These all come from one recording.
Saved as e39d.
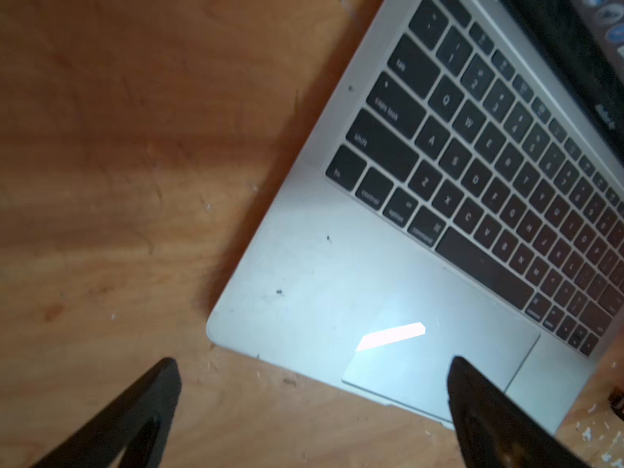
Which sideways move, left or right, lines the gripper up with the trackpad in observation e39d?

Right.

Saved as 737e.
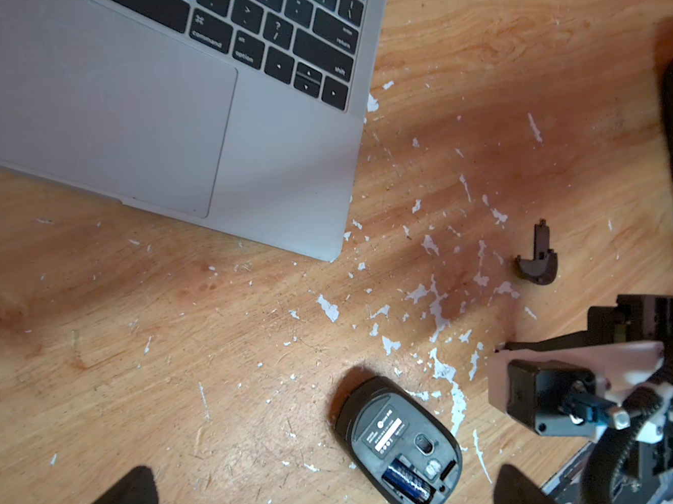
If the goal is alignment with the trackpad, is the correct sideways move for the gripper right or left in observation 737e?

Left.

